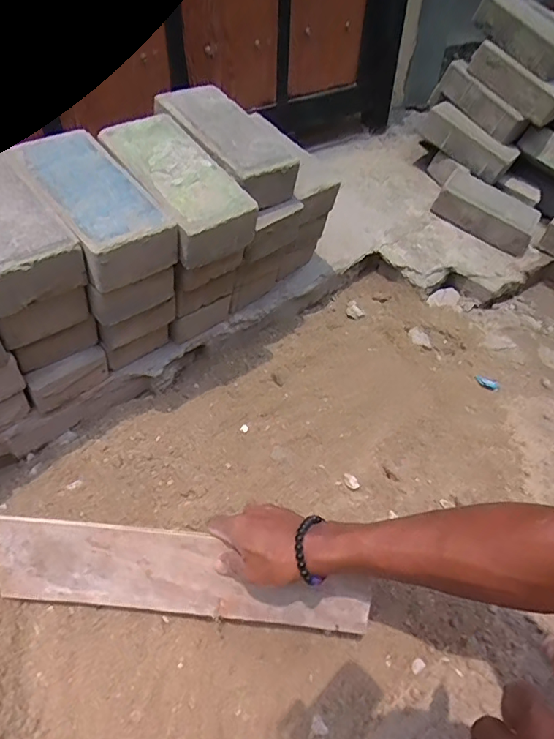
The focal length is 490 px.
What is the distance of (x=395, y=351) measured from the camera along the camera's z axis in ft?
2.823

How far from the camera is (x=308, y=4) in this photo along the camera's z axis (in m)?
0.888

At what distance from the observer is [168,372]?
764mm

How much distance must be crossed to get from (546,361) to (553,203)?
1.431 feet

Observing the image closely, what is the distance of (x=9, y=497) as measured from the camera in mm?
643

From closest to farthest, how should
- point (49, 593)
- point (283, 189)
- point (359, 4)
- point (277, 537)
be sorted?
point (277, 537) → point (49, 593) → point (283, 189) → point (359, 4)

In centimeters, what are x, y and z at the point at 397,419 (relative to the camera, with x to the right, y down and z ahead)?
(18.7, 7.8, 77.0)

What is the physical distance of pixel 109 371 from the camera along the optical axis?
2.274 ft

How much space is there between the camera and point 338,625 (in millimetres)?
521

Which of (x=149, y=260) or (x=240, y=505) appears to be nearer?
(x=149, y=260)

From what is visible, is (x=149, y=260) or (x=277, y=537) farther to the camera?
(x=149, y=260)

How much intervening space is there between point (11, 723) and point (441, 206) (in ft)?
3.472

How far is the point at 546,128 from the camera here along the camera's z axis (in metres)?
1.041

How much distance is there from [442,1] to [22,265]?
114.0 cm

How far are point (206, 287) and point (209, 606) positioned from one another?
404 millimetres

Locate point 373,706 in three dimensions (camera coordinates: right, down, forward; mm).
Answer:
(102, 355, 522)

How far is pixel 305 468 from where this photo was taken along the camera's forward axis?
697 mm

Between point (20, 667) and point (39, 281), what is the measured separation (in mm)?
402

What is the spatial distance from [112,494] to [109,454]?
0.059 metres

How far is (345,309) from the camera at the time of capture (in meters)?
0.936

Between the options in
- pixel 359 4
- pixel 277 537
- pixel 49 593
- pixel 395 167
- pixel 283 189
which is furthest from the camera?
pixel 395 167

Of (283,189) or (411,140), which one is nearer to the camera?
(283,189)

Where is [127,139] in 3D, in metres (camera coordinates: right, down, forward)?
(-0.183, -0.282, 0.607)
